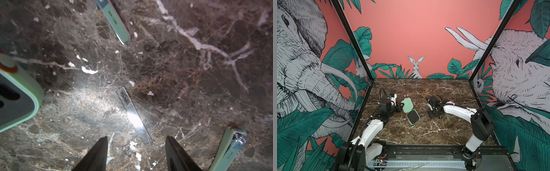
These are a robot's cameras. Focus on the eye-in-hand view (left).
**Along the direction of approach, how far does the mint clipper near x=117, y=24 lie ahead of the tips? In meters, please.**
0.06

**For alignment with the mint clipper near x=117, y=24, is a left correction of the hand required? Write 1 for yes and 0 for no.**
1

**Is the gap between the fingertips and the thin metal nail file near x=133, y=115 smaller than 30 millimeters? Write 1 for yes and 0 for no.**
0

